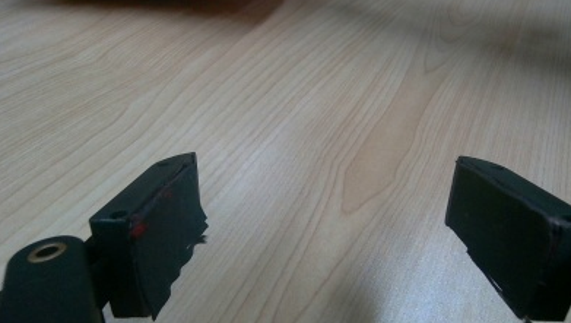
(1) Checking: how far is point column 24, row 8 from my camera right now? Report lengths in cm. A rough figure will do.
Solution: 23 centimeters
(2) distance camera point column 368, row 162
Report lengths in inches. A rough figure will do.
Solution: 6 inches
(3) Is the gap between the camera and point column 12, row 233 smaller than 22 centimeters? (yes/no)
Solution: yes
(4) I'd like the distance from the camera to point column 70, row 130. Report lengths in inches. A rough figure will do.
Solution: 6 inches
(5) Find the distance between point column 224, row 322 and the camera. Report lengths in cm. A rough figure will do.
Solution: 11 centimeters
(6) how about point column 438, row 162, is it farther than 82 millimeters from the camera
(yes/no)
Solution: yes
